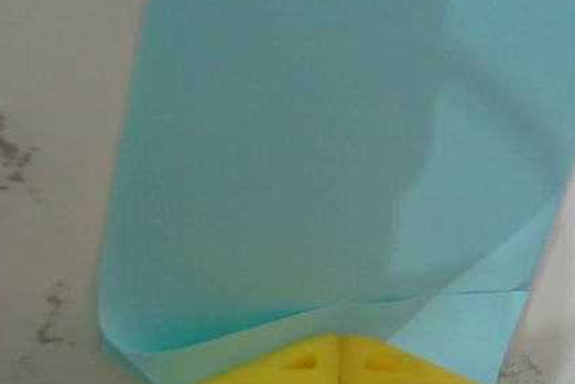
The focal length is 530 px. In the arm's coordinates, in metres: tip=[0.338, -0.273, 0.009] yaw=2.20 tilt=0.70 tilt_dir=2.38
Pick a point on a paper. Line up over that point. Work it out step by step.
Paper: pixel (373, 54)
Going straight down, the gripper lands at: (340, 364)
Gap right in the picture ~ 0.004 m
Gap up in the picture ~ 0.054 m
Picture right, in the arm's axes = (cos(yaw), sin(yaw)) = (cos(2.20), sin(2.20)) = (-0.589, 0.808)
Picture up, in the arm's axes = (-sin(yaw), cos(yaw)) = (-0.808, -0.589)
Move = gap right * picture right + gap up * picture up = 0.004 * (-0.589, 0.808) + 0.054 * (-0.808, -0.589) = (-0.046, -0.029) m
Goal = tip + move = (0.338, -0.273) + (-0.046, -0.029) = (0.292, -0.302) m
Length of the move = sqrt((-0.046)**2 + (-0.029)**2) = 0.054 m
Lined up to begin with (within 0.02 m)? 0.054 >= 0.02, so no
